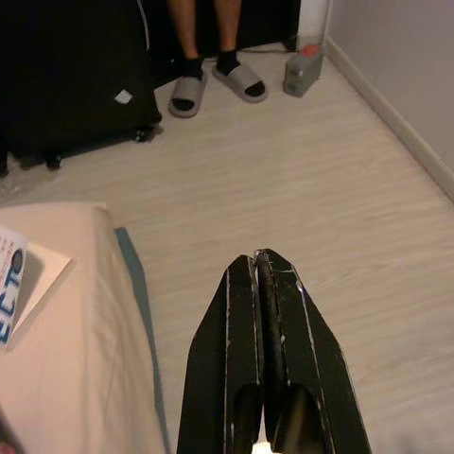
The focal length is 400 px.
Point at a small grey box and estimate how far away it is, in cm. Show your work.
Location: (304, 66)
Opposite edges: (298, 96), (306, 46)
Size in the image = sqrt((306 - 298)^2 + (96 - 46)^2) = 51 px
Actual size: about 17.4 cm
Distance = focal length * actual size / size in the image = 400 * 17.4 / 51 = 136.5 cm
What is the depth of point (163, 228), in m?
1.097
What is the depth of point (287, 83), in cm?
141.7
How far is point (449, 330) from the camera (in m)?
0.889
